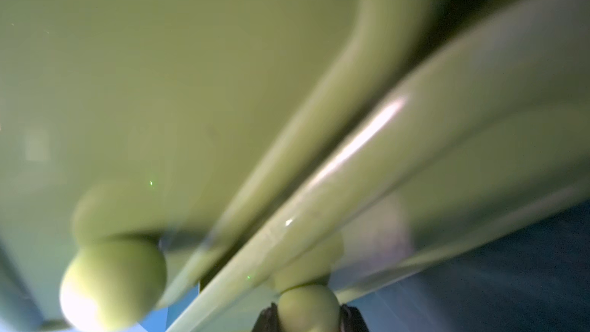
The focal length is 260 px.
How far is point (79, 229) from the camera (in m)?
0.06
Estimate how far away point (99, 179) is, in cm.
4.5
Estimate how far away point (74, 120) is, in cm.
3.8
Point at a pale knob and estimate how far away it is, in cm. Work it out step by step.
Position in the image: (114, 281)
Opposite edges: (104, 241), (122, 329)
Apparent size = √((122 − 104)² + (329 − 241)²) = 90 px
Real size ≈ 2.0 cm
Distance = focal length × real size / apparent size = 260 × 2.0 / 90 = 5.8 cm
